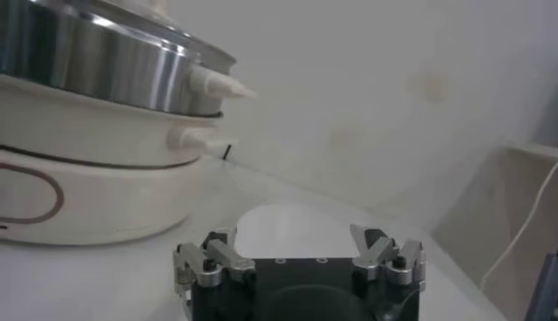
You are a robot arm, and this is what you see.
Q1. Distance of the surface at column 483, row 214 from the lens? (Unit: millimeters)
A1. 686

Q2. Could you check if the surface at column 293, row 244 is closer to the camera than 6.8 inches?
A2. No.

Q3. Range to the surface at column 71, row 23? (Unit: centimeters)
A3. 21.0

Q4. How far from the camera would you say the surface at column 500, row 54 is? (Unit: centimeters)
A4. 62.8

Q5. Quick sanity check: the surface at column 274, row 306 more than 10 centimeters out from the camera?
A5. Yes.

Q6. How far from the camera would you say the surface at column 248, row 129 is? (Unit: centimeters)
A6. 70.3

